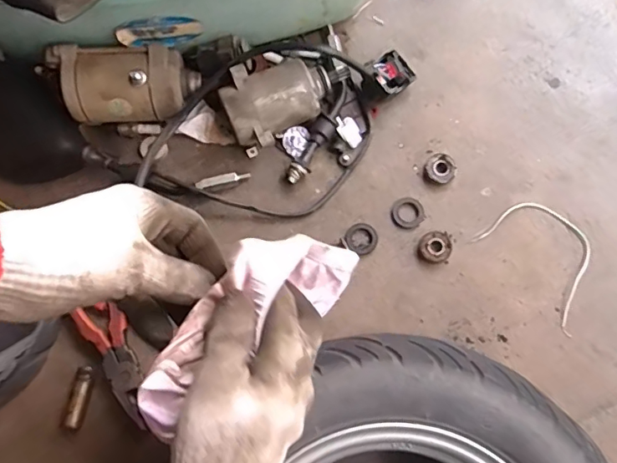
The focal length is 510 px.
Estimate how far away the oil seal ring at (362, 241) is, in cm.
49.8
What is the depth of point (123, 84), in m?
0.46
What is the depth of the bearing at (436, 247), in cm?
49.6
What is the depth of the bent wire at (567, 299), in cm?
49.6
